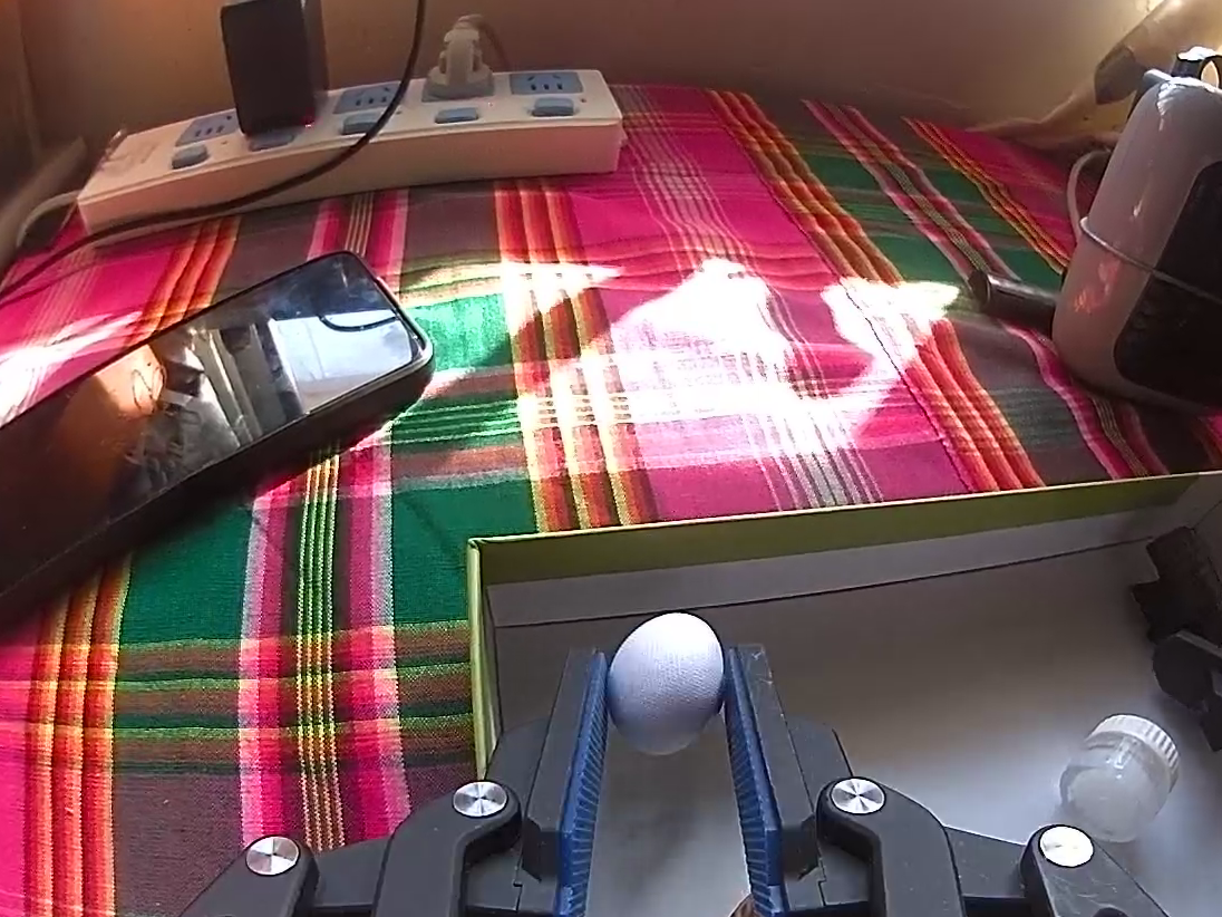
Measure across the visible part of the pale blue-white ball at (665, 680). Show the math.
Real size ≈ 2.4 cm
Endpoints: (665, 614), (665, 754)
Size in pixels = 754 − 614 = 140 px
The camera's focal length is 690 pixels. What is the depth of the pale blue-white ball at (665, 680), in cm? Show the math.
Depth = focal length × real size ÷ size in pixels = 690 × 2.4 ÷ 140 = 11.8 cm
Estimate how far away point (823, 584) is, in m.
0.16
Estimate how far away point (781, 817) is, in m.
0.07
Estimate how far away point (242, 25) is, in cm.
19.1
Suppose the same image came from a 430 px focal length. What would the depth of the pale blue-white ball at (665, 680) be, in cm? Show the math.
Depth = focal length × real size ÷ size in pixels = 430 × 2.4 ÷ 140 = 7.4 cm
